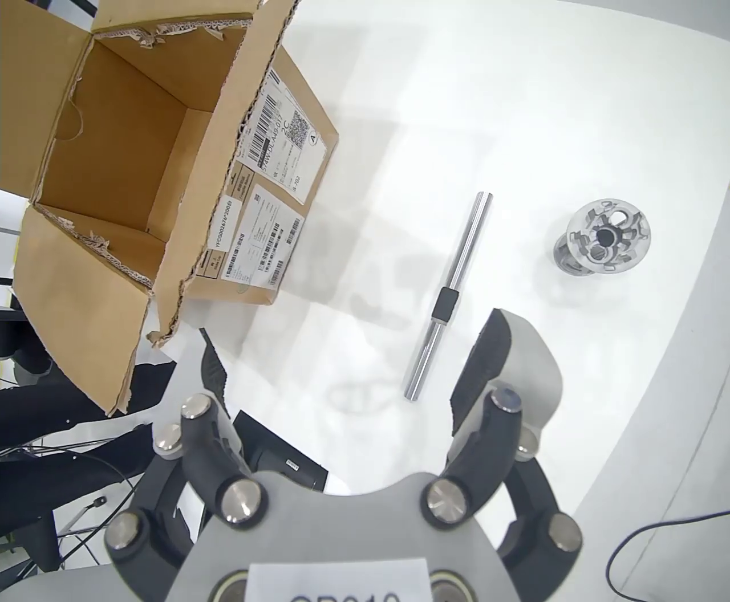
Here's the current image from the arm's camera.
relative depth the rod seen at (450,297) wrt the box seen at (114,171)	-11.5 cm
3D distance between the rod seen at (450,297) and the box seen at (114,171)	50.8 cm
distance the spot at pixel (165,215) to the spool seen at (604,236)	57.0 cm
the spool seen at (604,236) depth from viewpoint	20.6 cm
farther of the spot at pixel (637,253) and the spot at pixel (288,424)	the spot at pixel (288,424)
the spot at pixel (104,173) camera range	38.2 cm
